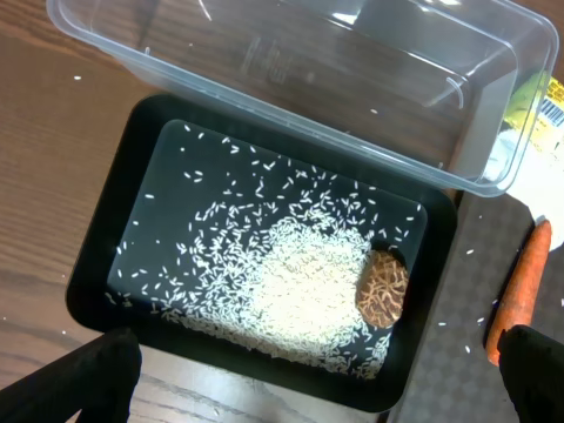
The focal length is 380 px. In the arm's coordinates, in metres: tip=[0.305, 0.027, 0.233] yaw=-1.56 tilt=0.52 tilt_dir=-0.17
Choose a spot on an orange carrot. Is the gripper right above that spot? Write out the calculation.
Orange carrot: pixel (518, 300)
Spot straight below the gripper: (291, 264)
Offset right in the image ≈ 0.198 m
Offset up in the image ≈ -0.029 m
Image right, in the arm's axes = (cos(yaw), sin(yaw)) = (cos(-1.56), sin(-1.56)) = (0.011, -1.000)
Image up, in the arm's axes = (-sin(yaw), cos(yaw)) = (1.000, 0.011)
Move = offset right · image right + offset up · image up = 0.198 · (0.011, -1.000) + (-0.029) · (1.000, 0.011) = (-0.027, -0.198) m
New position = tip + move = (0.305, 0.027) + (-0.027, -0.198) = (0.278, -0.171) m
Length of the move = √((-0.027)² + (-0.198)²) = 0.200 m
Lined up (within 0.02 m)? 0.200 ≥ 0.02, so no
